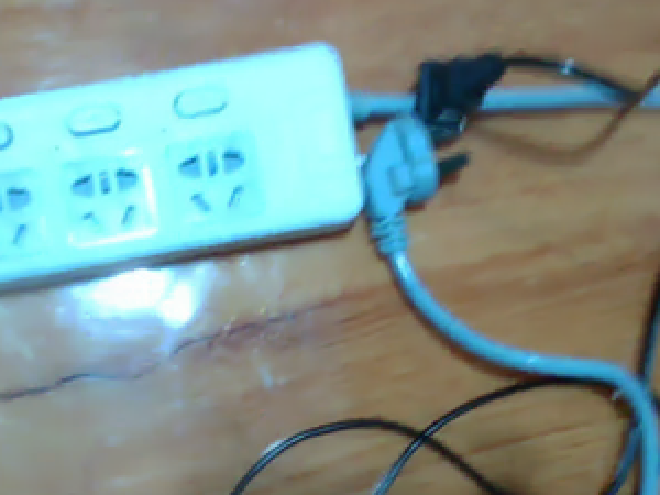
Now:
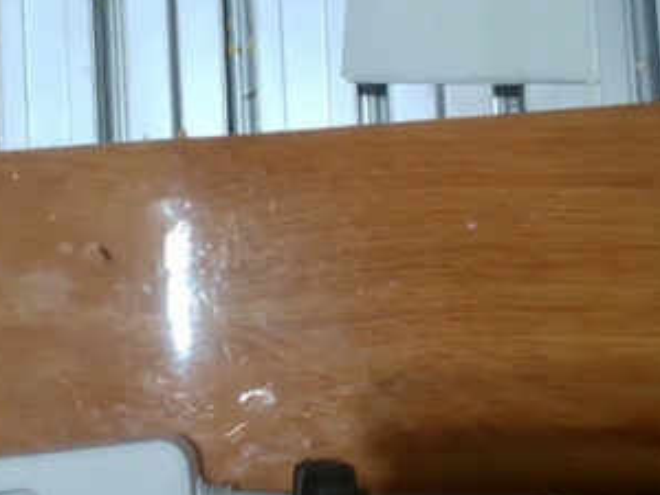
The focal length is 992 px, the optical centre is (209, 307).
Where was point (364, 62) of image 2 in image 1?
out of view
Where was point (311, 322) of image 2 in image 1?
out of view
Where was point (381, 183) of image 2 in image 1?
out of view
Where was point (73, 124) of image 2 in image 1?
out of view
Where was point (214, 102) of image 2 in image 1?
out of view
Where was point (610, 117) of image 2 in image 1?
out of view
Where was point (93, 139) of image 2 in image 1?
out of view
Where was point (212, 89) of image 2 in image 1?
out of view
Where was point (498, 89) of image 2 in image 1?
out of view
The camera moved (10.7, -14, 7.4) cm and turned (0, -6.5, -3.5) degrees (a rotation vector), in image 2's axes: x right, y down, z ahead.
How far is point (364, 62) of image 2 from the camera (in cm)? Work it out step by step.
In image 1: out of view, so can't triangulate
Depth ≈ 34.1 cm
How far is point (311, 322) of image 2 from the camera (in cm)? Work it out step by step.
In image 1: out of view, so can't triangulate
Depth ≈ 33.5 cm
